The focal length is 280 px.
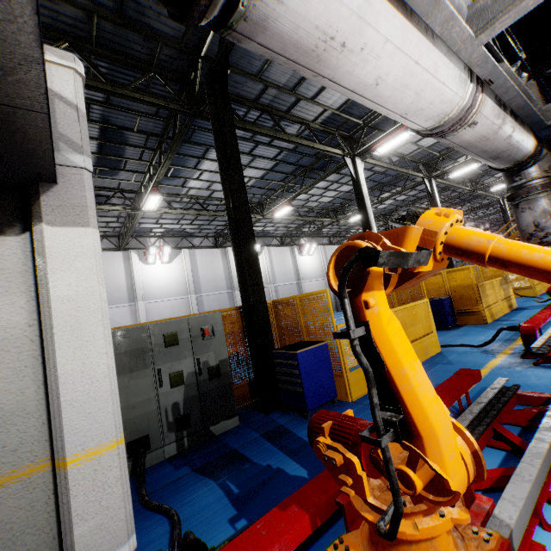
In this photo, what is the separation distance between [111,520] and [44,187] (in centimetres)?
337

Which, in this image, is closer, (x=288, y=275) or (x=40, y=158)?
(x=40, y=158)

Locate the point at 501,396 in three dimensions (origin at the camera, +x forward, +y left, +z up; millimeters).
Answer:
(3928, -3222, -1725)

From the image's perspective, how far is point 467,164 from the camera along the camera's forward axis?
608 inches

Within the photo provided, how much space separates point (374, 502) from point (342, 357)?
12.9 ft

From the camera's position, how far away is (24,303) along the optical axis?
2742 mm

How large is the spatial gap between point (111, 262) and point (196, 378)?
59.2 ft

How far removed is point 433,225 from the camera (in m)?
1.40

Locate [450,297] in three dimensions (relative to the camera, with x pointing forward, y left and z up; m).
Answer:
(10.81, -6.88, -0.86)

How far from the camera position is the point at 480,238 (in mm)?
1281

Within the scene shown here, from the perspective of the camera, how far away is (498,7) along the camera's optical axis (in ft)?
4.94

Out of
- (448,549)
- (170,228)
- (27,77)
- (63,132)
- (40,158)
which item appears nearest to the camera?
(448,549)

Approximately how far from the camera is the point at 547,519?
88.7 inches

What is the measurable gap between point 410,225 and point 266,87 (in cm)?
962

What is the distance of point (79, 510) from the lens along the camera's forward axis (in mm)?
2531

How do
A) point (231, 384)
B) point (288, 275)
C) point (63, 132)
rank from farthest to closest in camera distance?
point (288, 275)
point (231, 384)
point (63, 132)

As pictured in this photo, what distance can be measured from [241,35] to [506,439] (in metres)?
4.46

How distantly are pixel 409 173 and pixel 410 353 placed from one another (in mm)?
16890

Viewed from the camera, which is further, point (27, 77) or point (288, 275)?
point (288, 275)

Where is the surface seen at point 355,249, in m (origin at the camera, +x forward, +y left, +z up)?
(1.55, -0.45, 0.15)

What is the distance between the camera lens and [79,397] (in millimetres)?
2686

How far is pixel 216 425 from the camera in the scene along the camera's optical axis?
502 cm

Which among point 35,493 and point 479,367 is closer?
point 35,493
